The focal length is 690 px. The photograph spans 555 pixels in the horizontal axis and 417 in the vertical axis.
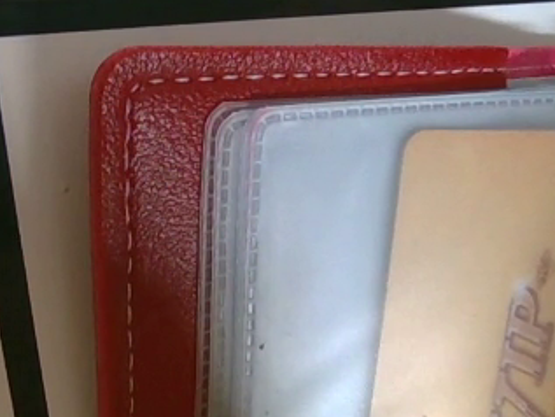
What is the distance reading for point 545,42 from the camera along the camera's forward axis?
11.4cm

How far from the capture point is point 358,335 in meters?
0.091

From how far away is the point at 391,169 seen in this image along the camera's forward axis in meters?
0.087

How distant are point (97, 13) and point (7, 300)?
0.109 ft

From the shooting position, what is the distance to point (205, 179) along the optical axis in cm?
7.7

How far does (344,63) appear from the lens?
0.084m

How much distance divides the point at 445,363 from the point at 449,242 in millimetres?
18

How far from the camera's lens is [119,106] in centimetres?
7.2

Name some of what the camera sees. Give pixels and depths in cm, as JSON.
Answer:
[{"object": "open card holder", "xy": [163, 261], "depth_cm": 7.7}]

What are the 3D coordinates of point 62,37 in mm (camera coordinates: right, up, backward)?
(-23, 18, -73)

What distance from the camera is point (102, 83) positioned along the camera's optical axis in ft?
0.237

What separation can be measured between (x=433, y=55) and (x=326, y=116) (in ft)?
0.063

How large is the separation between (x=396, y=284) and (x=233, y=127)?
1.25 inches

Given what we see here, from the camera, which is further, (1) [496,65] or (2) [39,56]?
(1) [496,65]

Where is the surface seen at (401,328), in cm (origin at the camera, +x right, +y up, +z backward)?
(1.7, -1.6, -9.4)

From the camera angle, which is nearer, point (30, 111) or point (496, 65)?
point (30, 111)

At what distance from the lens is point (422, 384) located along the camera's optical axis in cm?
9.8
